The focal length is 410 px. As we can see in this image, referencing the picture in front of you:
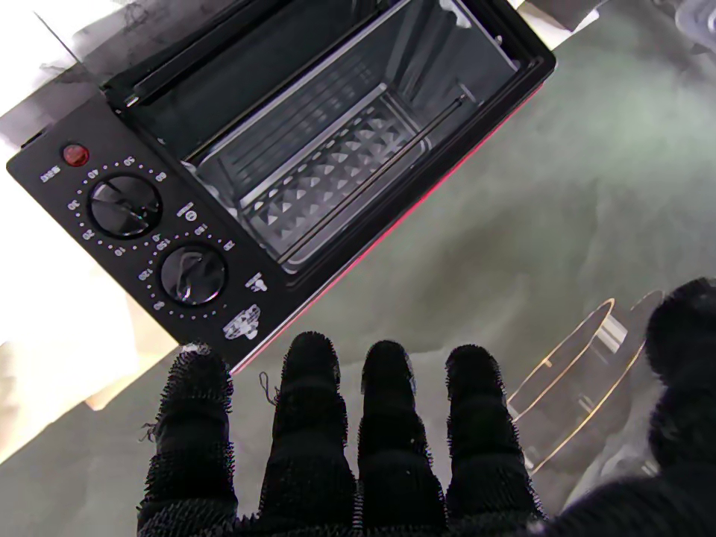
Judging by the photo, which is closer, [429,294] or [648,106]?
[429,294]

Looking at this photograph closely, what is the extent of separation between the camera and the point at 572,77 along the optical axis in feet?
2.69

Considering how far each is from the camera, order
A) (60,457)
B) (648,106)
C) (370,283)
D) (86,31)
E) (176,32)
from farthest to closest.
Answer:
(648,106) > (370,283) > (60,457) > (176,32) > (86,31)

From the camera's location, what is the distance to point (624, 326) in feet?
2.46

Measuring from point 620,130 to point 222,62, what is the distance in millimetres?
871

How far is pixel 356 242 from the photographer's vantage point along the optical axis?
0.27 m

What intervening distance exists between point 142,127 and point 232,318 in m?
0.13

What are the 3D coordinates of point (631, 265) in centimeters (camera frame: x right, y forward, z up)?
(55.8, 78.7, 0.5)

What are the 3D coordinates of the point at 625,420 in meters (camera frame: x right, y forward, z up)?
(0.493, 0.707, -0.280)

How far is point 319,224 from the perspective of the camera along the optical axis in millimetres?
459

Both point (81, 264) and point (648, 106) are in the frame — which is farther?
point (648, 106)

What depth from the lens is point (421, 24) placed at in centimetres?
35.3

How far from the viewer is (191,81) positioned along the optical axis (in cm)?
28.4

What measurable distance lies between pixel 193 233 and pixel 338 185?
235 mm

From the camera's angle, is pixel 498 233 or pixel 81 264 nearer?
pixel 81 264

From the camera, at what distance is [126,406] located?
0.58 meters

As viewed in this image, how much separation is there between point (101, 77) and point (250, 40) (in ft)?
0.33

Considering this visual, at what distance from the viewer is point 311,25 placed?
36.8 centimetres

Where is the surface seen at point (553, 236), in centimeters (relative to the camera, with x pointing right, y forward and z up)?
(38.6, 77.6, 6.4)

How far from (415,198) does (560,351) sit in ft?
1.97

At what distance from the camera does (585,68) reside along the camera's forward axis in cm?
82.9

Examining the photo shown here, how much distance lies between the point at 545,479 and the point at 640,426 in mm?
214

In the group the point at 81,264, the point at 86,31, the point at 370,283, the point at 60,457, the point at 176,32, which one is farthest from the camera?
the point at 370,283
